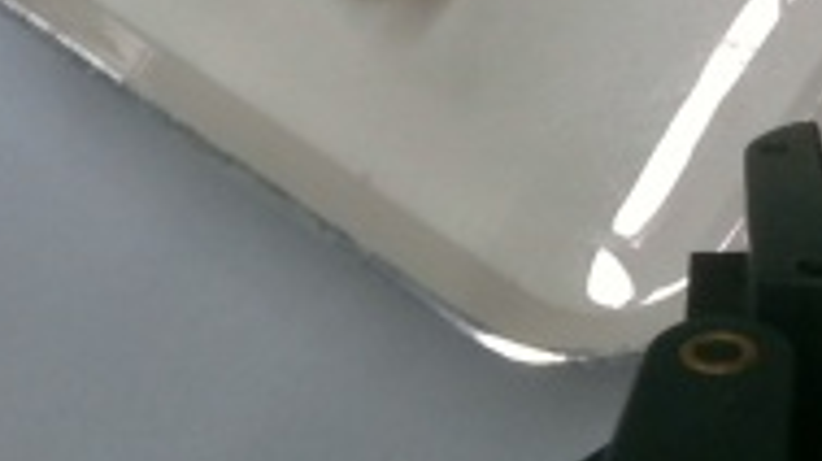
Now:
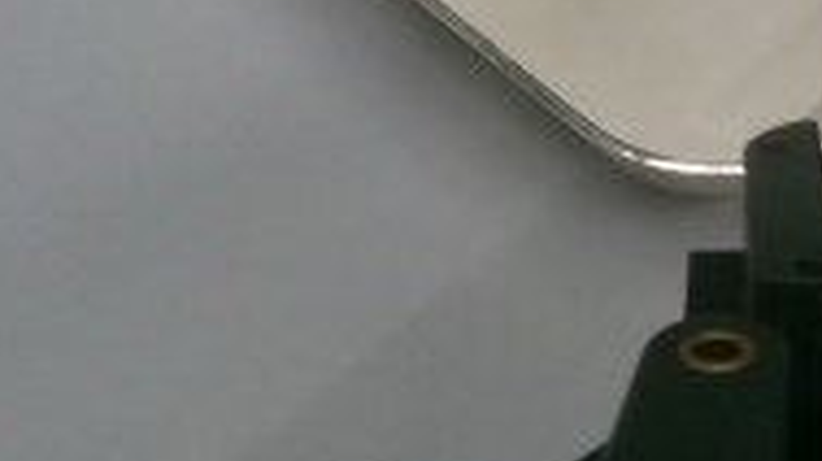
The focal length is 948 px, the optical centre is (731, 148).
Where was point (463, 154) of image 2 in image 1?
[364, 322]
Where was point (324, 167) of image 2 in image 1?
[223, 369]
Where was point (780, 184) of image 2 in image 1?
on the gripper
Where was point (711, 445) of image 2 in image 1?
on the gripper
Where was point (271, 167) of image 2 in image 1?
[170, 380]
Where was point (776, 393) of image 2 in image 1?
on the gripper
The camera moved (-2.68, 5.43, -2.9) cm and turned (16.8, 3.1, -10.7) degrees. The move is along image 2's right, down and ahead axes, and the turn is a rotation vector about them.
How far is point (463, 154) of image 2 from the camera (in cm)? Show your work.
Same point in image 1: (364, 322)
Lens distortion: small
Corrected for the turn = (364, 322) rotated by (-16.8, -3.1, 10.7) degrees = (208, 553)
Shift in y = 553 - 154 = 399 px
Pixels from centre = 553 - 148 = 405 px
Depth = (focal length * move down - pixels from centre * move ahead) / shift = (948 * 5.43 - 405 * (-2.9)) / 399 = (5147.64 - (-1174.5)) / 399 = 6322.14 / 399 = 15.8 cm
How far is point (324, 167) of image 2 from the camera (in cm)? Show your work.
Same point in image 1: (223, 369)
Lens distortion: small
Corrected for the turn = (223, 369) rotated by (-16.8, -3.1, 10.7) degrees = (30, 581)
Shift in y = 581 - 167 = 414 px
Pixels from centre = 581 - 148 = 433 px
Depth = (focal length * move down - pixels from centre * move ahead) / shift = (948 * 5.43 - 433 * (-2.9)) / 414 = (5147.64 - (-1255.7)) / 414 = 6403.34 / 414 = 15.5 cm
